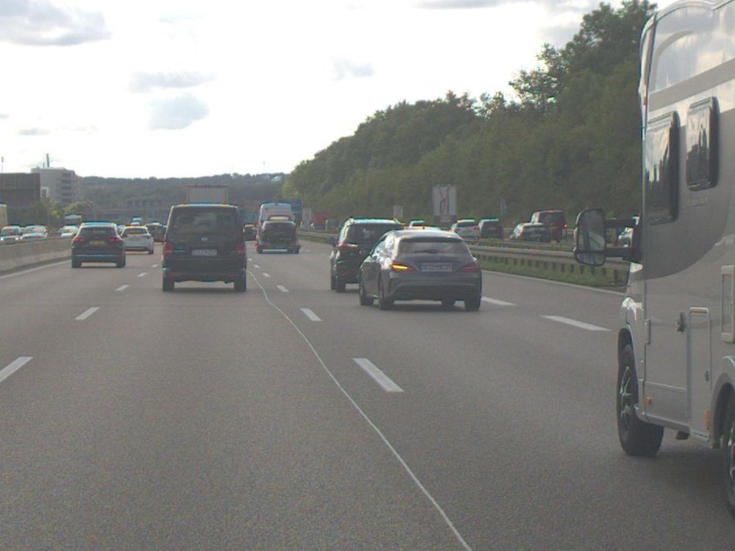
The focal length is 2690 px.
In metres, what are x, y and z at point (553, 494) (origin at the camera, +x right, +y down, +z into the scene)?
(1.04, 1.22, 15.14)

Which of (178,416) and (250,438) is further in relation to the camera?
(178,416)

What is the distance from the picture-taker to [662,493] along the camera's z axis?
596 inches

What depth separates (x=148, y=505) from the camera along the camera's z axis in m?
14.5

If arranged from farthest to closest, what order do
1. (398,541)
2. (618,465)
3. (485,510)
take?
(618,465)
(485,510)
(398,541)

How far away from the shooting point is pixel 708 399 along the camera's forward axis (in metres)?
15.1

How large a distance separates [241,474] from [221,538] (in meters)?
3.39

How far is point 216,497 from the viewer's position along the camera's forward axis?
14.8 meters

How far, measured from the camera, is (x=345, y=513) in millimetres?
14039

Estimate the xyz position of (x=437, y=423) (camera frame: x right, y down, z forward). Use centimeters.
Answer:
(52, 110, 2017)

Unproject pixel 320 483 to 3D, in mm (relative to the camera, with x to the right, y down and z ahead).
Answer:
(-274, 1201, 15687)

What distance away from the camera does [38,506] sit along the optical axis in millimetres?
14196

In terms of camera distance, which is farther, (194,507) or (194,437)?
(194,437)

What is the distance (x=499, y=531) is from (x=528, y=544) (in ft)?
1.67

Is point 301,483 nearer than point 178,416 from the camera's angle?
Yes

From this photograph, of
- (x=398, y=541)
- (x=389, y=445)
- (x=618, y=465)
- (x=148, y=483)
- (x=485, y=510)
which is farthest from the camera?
(x=389, y=445)

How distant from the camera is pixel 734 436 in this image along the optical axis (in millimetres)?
14228

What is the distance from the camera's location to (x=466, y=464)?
17.0 m

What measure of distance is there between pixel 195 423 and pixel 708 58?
20.4 ft

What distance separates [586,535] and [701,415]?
6.66ft

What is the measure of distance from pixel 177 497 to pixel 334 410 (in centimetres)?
674

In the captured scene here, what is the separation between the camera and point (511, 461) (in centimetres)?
1704

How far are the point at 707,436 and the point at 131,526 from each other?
366cm
